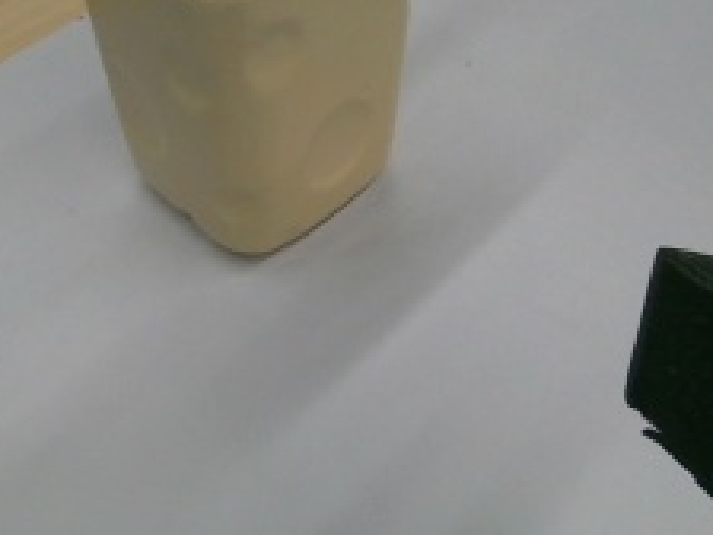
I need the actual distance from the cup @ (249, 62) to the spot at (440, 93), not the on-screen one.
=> Approximately 15 centimeters
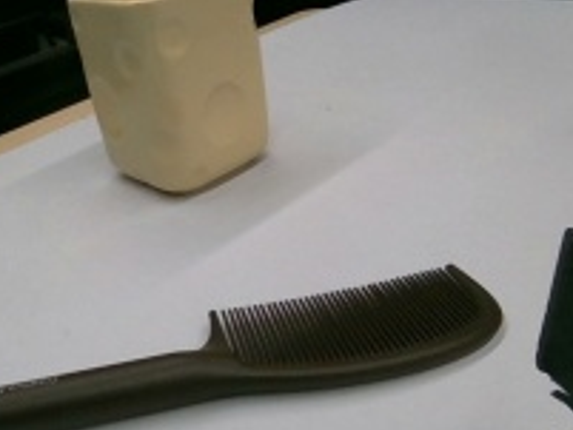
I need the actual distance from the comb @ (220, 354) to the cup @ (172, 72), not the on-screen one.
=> Approximately 15 centimeters
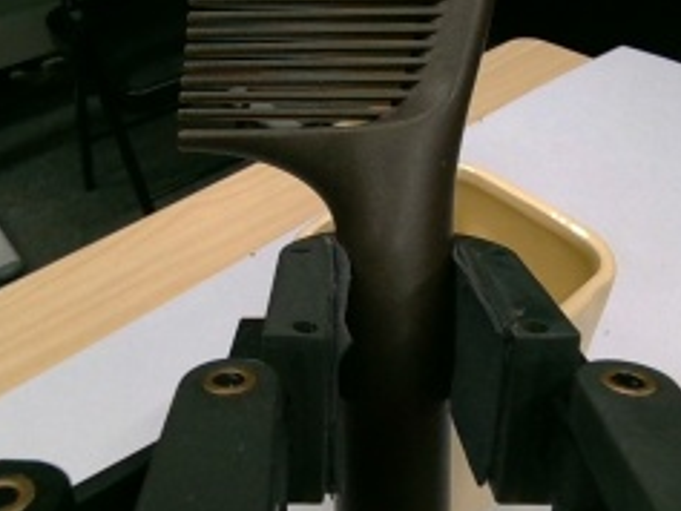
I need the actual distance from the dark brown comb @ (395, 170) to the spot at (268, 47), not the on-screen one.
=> Approximately 3 centimeters
